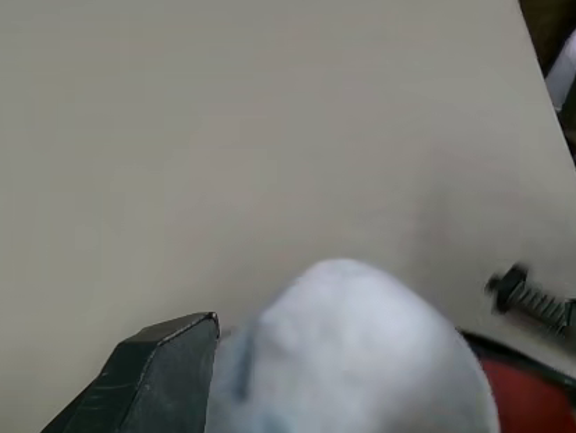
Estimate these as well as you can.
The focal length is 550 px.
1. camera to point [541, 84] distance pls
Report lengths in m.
0.363
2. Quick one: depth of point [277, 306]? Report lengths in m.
0.115
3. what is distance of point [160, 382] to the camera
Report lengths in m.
0.076
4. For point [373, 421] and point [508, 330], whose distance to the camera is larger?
point [508, 330]
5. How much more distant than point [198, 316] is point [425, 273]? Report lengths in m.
0.126
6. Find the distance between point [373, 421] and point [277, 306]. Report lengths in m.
0.031
